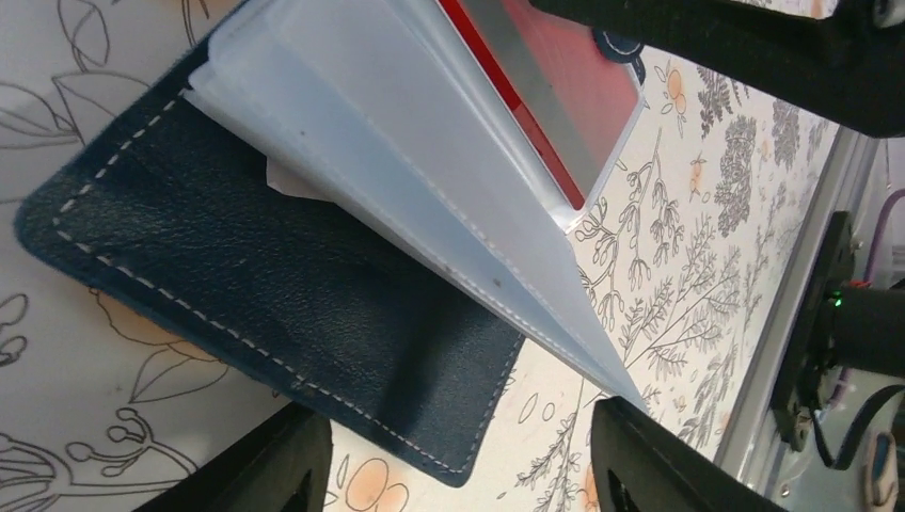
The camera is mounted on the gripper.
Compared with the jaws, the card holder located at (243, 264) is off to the left.
